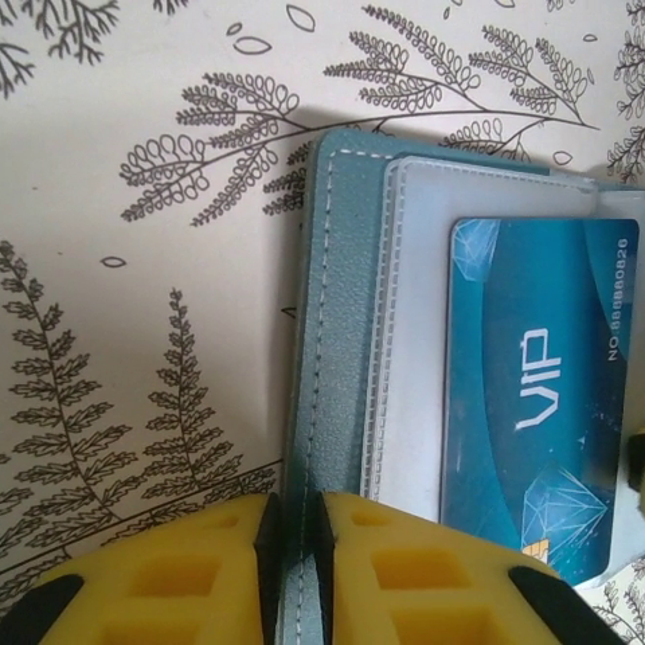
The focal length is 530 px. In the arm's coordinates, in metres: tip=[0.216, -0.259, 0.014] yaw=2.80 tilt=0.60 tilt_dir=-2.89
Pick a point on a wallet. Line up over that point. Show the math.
Wallet: pixel (386, 202)
Going straight down, the gripper lands at: (295, 514)
Gap right in the image ≈ 0.014 m
Gap up in the image ≈ 0.055 m
Image right, in the arm's axes = (cos(yaw), sin(yaw)) = (cos(2.80), sin(2.80)) = (-0.942, 0.335)
Image up, in the arm's axes = (-sin(yaw), cos(yaw)) = (-0.335, -0.942)
Move = gap right · image right + gap up · image up = 0.014 · (-0.942, 0.335) + 0.055 · (-0.335, -0.942) = (-0.032, -0.047) m
Target = tip + move = (0.216, -0.259) + (-0.032, -0.047) = (0.184, -0.306) m
Distance to move = √((-0.032)² + (-0.047)²) = 0.057 m
Lined up before moving (within 0.02 m)? 0.057 ≥ 0.02, so no
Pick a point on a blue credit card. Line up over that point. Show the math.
Blue credit card: pixel (542, 288)
Going straight down, the gripper lands at: (295, 514)
Gap right in the image ≈ 0.051 m
Gap up in the image ≈ 0.039 m
Image right, in the arm's axes = (cos(yaw), sin(yaw)) = (cos(2.80), sin(2.80)) = (-0.942, 0.335)
Image up, in the arm's axes = (-sin(yaw), cos(yaw)) = (-0.335, -0.942)
Move = gap right · image right + gap up · image up = 0.051 · (-0.942, 0.335) + 0.039 · (-0.335, -0.942) = (-0.061, -0.020) m
Target = tip + move = (0.216, -0.259) + (-0.061, -0.020) = (0.155, -0.279) m
Distance to move = √((-0.061)² + (-0.020)²) = 0.064 m
Lined up before moving (within 0.02 m)? 0.064 ≥ 0.02, so no
